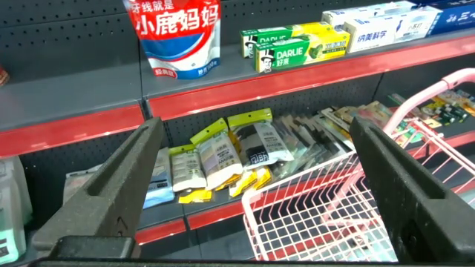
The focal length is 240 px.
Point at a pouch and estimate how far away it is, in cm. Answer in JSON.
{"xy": [178, 37], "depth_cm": 39.7}
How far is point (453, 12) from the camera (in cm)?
56.9
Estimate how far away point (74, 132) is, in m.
0.389
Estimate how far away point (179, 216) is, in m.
0.711
